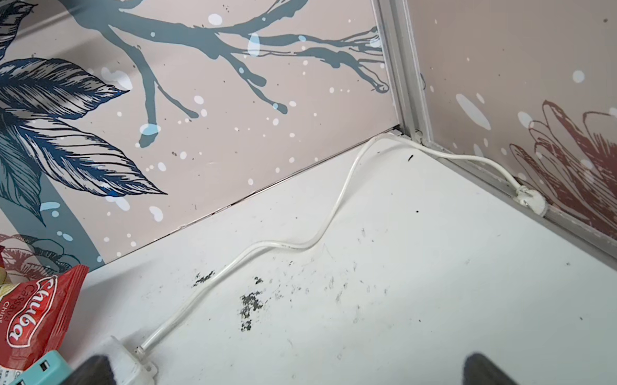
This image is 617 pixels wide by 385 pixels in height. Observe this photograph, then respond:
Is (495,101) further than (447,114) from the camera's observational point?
No

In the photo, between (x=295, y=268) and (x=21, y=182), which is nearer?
(x=295, y=268)

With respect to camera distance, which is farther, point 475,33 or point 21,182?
point 21,182

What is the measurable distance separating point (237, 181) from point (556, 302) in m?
0.451

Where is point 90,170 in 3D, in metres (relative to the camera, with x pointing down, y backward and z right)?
(-0.033, -0.528, -0.341)

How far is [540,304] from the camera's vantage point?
0.922ft

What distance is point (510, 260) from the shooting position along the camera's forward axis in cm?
32.0

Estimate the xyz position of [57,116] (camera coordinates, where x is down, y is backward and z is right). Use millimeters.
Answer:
(-105, -488, -368)

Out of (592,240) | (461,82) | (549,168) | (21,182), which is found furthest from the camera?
(21,182)

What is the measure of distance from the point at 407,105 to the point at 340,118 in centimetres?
11.3

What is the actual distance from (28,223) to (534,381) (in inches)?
25.86

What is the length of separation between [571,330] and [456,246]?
0.351ft

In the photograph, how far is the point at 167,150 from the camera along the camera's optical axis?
548 millimetres

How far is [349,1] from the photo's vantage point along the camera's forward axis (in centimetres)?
52.7

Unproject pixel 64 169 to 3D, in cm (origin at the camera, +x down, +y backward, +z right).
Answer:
(-3.4, -51.7, -37.6)

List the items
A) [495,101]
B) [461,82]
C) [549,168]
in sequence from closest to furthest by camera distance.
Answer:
[549,168]
[495,101]
[461,82]

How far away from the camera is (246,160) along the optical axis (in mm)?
588

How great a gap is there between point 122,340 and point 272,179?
31.8 centimetres

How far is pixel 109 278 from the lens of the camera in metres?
0.506

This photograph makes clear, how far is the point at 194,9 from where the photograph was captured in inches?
18.90

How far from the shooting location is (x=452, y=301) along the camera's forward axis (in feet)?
1.000

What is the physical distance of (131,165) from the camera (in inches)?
21.35

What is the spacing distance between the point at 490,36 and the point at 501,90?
5.7 cm
